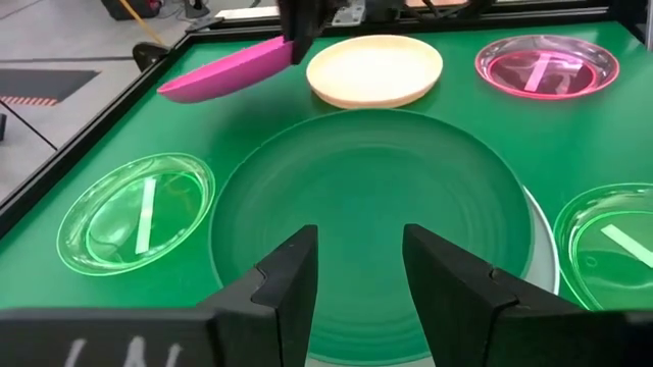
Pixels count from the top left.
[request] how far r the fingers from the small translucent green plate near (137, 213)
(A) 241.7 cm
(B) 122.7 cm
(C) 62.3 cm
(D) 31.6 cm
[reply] (D) 31.6 cm
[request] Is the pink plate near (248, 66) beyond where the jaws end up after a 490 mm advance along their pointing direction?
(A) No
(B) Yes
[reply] (A) No
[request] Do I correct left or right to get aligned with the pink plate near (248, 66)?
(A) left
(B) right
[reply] (A) left
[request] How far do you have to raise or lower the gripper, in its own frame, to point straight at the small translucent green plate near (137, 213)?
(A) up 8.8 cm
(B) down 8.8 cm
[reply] (B) down 8.8 cm
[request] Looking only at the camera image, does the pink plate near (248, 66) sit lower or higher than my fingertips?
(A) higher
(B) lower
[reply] (A) higher
